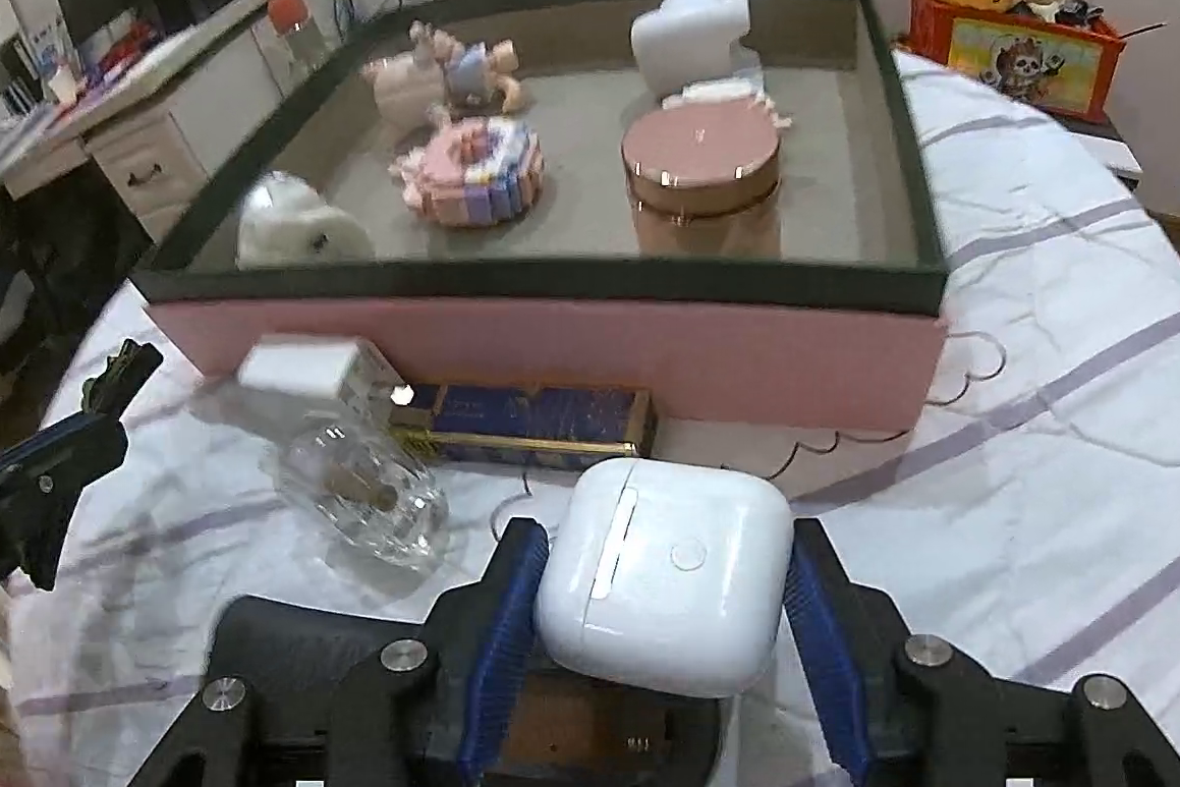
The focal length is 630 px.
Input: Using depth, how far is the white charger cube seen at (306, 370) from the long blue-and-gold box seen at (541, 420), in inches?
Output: About 2.9 inches.
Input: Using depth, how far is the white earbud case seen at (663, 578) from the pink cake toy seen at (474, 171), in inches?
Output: About 7.1 inches.
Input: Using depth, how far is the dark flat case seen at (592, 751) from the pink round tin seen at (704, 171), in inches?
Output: About 5.6 inches.
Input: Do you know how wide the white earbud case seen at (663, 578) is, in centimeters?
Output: About 4.1 centimeters.
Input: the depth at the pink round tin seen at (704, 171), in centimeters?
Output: About 15.8 centimeters.
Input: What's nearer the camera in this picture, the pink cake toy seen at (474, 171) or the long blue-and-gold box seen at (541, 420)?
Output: The long blue-and-gold box.
